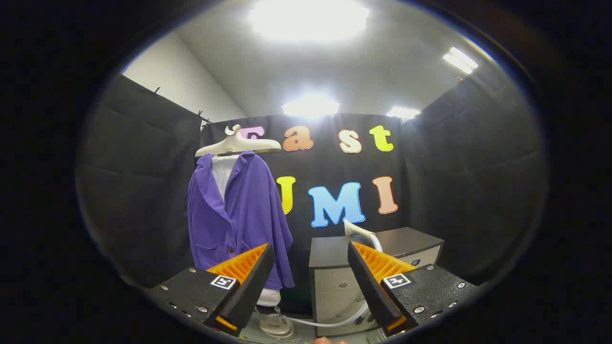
Depth estimate for the cabinet at 406,243, please.
About 0.479 m.
Measured from the camera, is the spot at pixel 366,135 farther than the spot at pixel 389,254?
Yep.
Depth to the spot at pixel 417,87, please.
About 2.025 m.
So which is further, the spot at pixel 334,221 or the spot at pixel 278,256?
The spot at pixel 334,221.
the depth at the spot at pixel 225,170?
About 0.520 m.
